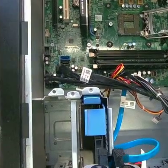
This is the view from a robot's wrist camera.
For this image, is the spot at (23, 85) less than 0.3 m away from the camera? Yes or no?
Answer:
Yes.
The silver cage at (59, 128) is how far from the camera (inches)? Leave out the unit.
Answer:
12.6
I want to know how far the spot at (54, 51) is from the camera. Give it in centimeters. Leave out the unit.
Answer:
32.0
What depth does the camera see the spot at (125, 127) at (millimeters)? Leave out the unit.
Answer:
322
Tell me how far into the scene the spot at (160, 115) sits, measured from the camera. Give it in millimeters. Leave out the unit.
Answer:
322
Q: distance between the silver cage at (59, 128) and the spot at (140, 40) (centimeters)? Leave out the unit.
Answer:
22.5
